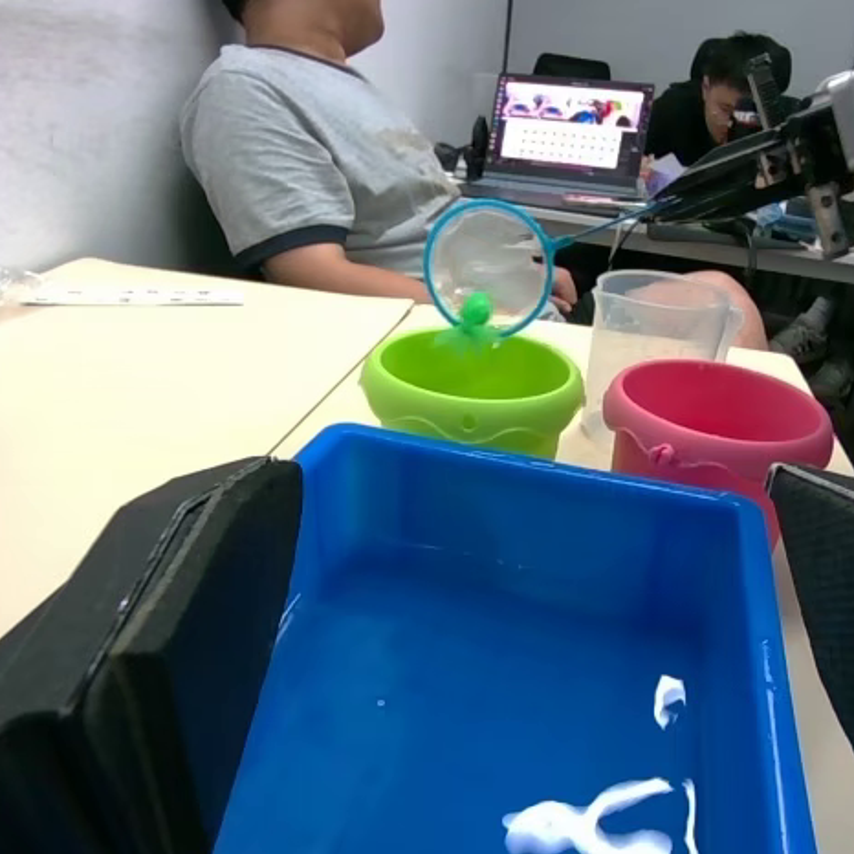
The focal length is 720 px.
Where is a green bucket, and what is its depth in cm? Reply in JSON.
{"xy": [415, 367], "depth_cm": 41.3}
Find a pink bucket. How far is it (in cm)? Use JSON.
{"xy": [732, 413], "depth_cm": 42.0}
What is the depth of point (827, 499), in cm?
8.5
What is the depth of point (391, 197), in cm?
100.2
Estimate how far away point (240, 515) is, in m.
0.07
